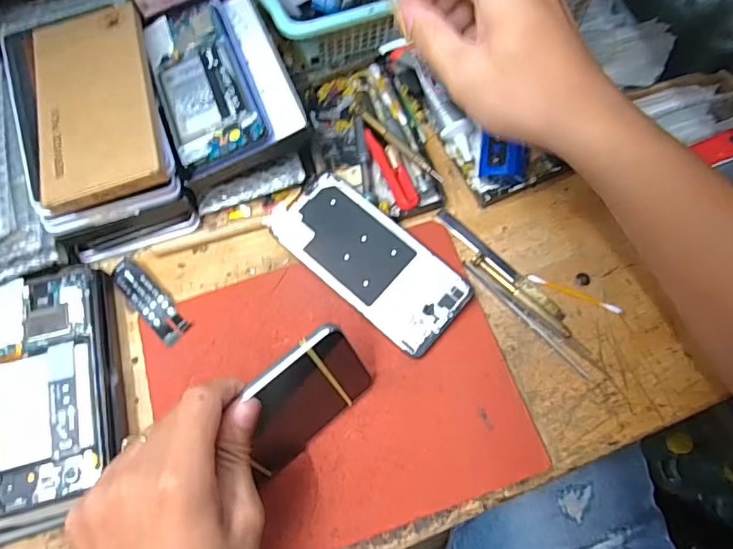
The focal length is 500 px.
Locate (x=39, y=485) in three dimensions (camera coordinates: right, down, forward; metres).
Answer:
(-0.212, 0.136, 0.331)

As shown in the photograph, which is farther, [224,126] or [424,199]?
[424,199]

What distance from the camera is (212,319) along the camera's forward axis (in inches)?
15.53

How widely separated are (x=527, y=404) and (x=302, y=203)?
23.1cm

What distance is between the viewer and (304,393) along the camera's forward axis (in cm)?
41.9

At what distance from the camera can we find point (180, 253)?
420 millimetres

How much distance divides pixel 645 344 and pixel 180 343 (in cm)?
35.1

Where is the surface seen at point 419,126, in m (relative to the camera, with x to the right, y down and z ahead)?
(0.049, -0.134, 0.451)

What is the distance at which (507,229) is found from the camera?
414 mm

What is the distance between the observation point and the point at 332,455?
13.89 inches

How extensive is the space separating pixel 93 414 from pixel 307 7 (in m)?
0.392

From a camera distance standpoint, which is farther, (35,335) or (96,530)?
(35,335)

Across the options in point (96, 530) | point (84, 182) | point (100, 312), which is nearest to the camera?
point (96, 530)

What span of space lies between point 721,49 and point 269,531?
71.4 centimetres

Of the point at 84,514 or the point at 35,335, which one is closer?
the point at 84,514

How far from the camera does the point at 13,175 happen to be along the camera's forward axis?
1.231ft

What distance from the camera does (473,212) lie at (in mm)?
424

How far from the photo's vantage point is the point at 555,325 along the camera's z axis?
0.378 m

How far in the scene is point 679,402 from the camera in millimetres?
354

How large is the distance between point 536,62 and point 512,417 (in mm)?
235

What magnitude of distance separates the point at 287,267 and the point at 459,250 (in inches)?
5.57

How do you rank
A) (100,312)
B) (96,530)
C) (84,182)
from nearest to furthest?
(96,530) → (84,182) → (100,312)

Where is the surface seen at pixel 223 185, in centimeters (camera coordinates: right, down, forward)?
(-11.8, -7.4, 41.4)
